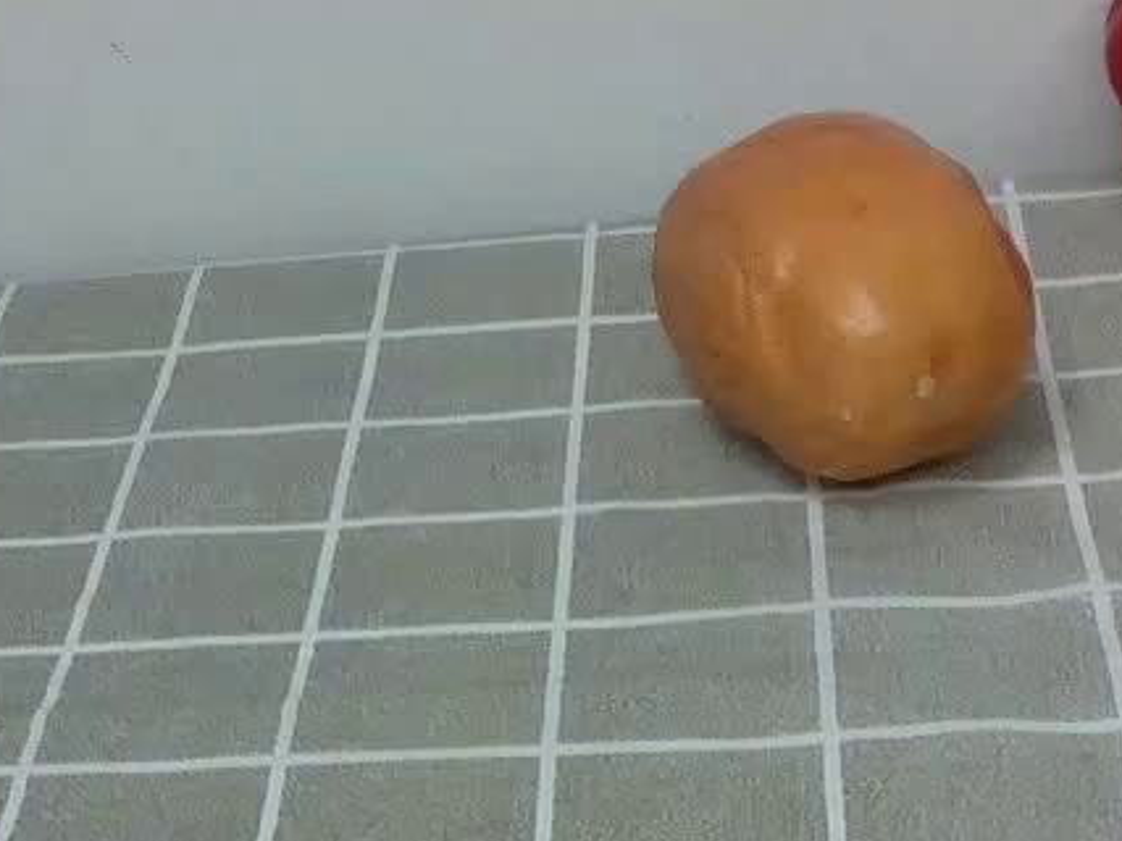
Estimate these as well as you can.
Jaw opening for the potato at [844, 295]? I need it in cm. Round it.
It's about 7 cm across.
